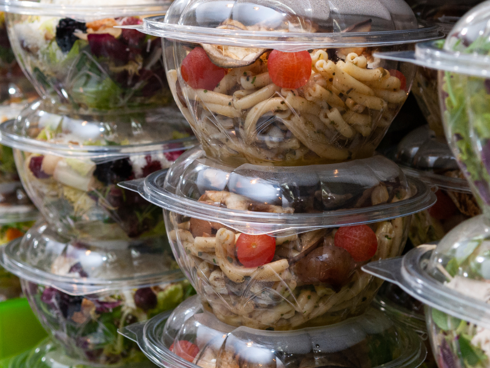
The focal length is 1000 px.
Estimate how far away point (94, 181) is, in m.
0.762
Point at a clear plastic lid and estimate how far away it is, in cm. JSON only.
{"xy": [284, 194], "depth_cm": 59.8}
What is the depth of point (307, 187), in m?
0.600
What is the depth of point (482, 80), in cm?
48.8
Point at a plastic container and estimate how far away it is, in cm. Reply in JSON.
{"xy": [285, 236], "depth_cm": 59.5}
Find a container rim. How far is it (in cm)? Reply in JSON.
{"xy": [281, 37], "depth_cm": 57.0}
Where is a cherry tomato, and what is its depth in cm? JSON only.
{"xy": [290, 68], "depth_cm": 57.4}
